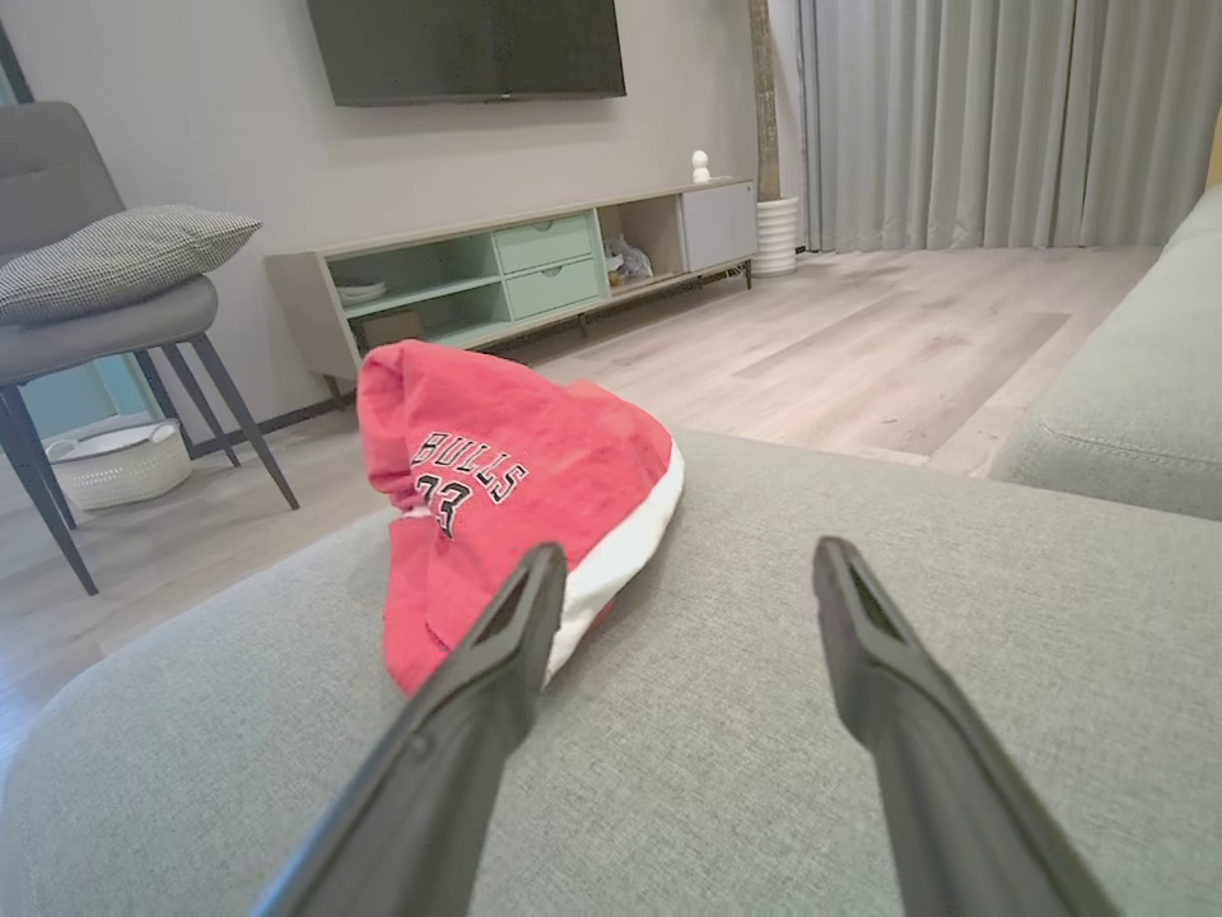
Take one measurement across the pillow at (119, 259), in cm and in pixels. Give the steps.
Real size: about 15.8 cm
Edges: (104, 218), (135, 303)
Size in pixels = sqrt((135 - 104)^2 + (303 - 218)^2) = 90 px
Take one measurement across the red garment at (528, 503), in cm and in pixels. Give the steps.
Real size: about 16.1 cm
Edges: (399, 518), (680, 487)
Size in pixels = sqrt((680 - 399)^2 + (518 - 487)^2) = 283 px
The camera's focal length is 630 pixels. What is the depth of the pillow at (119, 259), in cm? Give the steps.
Distance from the camera = focal length * real size / size in pixels = 630 * 15.8 / 90 = 110.6 cm
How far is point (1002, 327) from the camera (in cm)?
193.5
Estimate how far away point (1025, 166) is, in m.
2.977
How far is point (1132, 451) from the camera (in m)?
0.488
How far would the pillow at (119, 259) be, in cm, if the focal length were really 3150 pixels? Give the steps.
Distance from the camera = focal length * real size / size in pixels = 3150 * 15.8 / 90 = 553.0 cm
